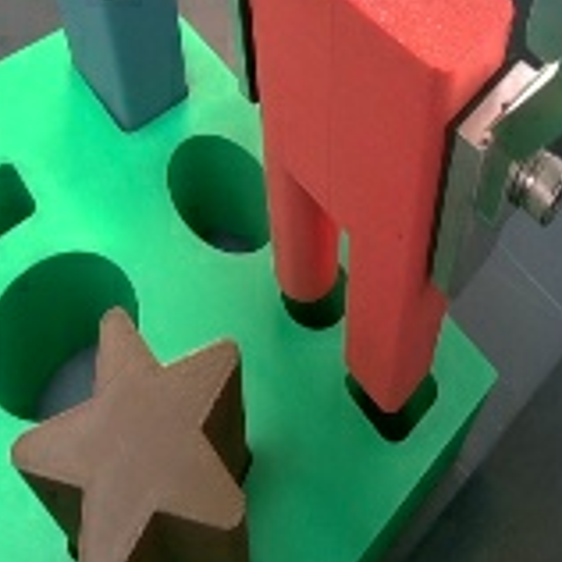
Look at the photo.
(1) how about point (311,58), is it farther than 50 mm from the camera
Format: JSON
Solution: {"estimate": true}
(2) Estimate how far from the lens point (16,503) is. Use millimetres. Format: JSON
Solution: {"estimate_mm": 176}
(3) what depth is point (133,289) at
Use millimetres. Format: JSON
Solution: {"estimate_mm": 214}
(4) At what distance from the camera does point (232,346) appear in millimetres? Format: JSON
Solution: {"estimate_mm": 141}
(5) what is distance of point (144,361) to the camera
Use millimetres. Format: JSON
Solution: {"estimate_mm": 139}
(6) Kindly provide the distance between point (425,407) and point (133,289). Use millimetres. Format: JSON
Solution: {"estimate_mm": 114}
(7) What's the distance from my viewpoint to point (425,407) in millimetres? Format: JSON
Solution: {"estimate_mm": 204}
